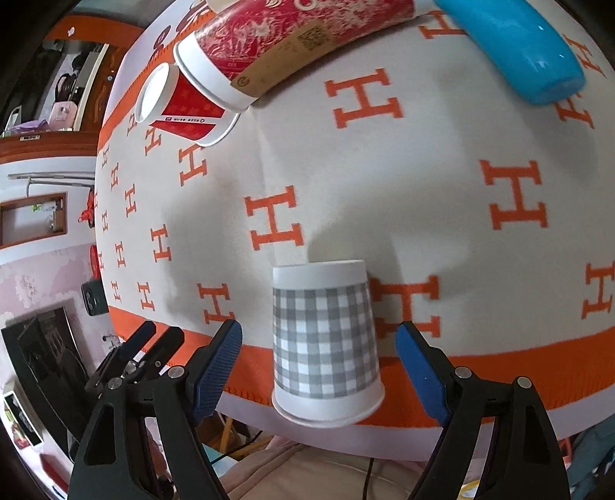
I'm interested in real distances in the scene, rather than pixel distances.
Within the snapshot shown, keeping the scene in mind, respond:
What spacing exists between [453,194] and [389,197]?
4.1 centimetres

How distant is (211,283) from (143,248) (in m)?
0.155

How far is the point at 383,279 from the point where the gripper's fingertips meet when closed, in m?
0.052

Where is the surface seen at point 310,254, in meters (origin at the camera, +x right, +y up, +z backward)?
(-0.005, 0.007, -0.164)

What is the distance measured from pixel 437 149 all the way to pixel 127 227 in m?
0.405

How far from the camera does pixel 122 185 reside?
0.898 ft

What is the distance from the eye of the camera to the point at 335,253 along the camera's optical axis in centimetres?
15.7

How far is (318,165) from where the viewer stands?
0.150m

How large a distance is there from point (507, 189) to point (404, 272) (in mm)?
89

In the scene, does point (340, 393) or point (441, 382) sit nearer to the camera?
point (441, 382)

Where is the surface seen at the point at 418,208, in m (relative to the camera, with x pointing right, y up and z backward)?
(0.061, 0.034, -0.131)

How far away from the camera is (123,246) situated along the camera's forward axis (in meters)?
0.294

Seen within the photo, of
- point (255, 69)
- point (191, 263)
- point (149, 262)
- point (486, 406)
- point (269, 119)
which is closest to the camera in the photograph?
point (486, 406)

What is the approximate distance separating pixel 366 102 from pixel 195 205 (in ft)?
0.578

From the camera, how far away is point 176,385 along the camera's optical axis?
6.5 centimetres

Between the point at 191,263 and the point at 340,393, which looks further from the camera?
the point at 191,263

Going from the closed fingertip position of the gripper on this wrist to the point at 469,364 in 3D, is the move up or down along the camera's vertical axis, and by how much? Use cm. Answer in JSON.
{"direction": "down", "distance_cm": 3.5}

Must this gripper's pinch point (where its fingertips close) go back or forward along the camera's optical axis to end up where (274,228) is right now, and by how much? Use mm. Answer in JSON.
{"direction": "forward", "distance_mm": 43}

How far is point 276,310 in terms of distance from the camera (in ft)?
0.399

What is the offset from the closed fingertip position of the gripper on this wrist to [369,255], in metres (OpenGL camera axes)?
(0.032, 0.042, -0.019)

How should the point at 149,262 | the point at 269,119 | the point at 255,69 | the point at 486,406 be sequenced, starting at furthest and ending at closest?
1. the point at 149,262
2. the point at 269,119
3. the point at 255,69
4. the point at 486,406

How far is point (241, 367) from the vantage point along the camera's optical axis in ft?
0.713

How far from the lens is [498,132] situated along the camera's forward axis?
98mm

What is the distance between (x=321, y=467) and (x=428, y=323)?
0.213m

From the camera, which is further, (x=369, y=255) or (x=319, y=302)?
(x=369, y=255)

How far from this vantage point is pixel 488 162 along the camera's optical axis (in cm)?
10.7

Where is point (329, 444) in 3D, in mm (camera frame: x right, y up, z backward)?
(12, -192, -197)
